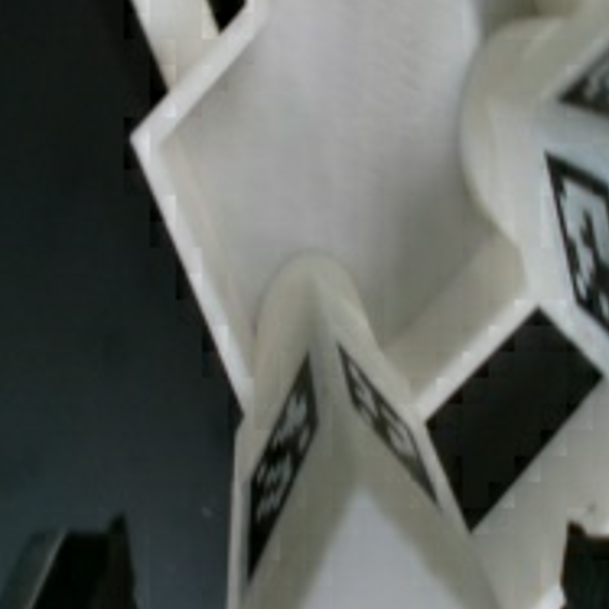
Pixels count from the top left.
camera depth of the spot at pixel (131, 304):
0.149 m.
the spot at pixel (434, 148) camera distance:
0.148 m.
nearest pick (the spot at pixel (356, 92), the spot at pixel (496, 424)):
The spot at pixel (356, 92).
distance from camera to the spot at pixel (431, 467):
0.102 m.
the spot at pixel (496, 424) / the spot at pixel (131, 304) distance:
0.115 m.
